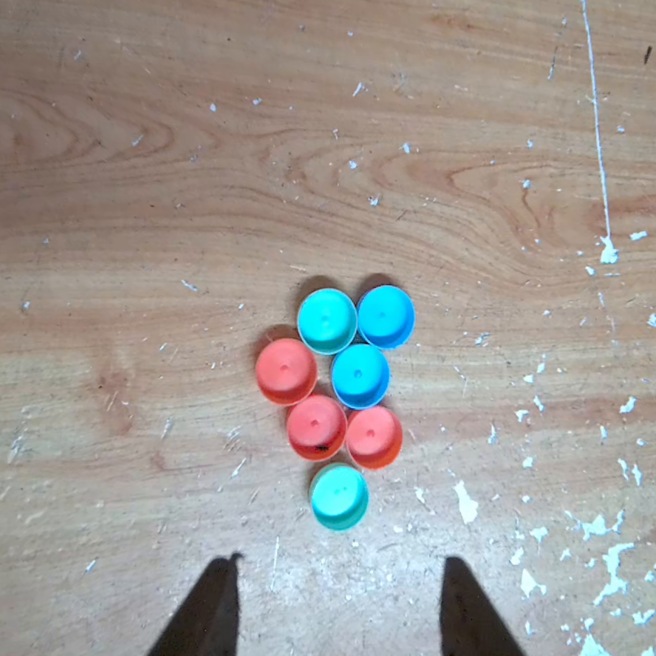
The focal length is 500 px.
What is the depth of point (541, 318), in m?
0.25
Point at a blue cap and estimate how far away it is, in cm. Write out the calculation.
Pixel: (387, 307)
Edges: (358, 317), (414, 317)
Apparent span = 414 - 358 = 56 px
Real span ≈ 2.6 cm
Depth = focal length · real span / apparent span = 500 · 2.6 / 56 = 23.2 cm
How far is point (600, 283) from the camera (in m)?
0.26
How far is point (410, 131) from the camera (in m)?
0.23
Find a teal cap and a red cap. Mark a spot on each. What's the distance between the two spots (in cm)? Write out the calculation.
Teal cap: at (337, 486), depth ≈ 22.0 cm
Red cap: at (372, 434), depth ≈ 22.4 cm
Difference across the image ≈ 2.6 cm
Depth difference = 22.4 - 22.0 = 0.4 cm
Total distance = √(difference across the image² + depth difference²) = √(2.6² + 0.4²) = 2.6 cm
